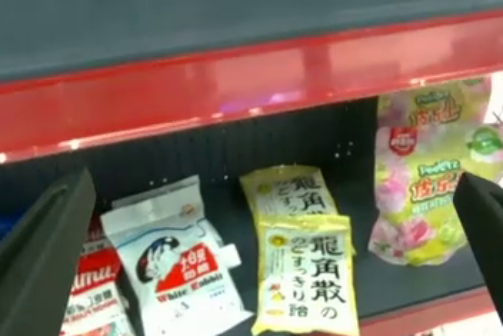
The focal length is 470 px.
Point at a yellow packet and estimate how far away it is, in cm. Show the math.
Pixel: (307, 300)
Edge pixels: (258, 274), (351, 276)
Apparent size = √((351 − 258)² + (276 − 274)²) = 93 px
Physical size ≈ 12.3 cm
Distance from the camera = focal length × physical size ÷ apparent size = 470 × 12.3 ÷ 93 = 62.2 cm
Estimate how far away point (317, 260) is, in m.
0.634
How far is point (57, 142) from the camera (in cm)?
25.2
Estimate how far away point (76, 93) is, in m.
0.247
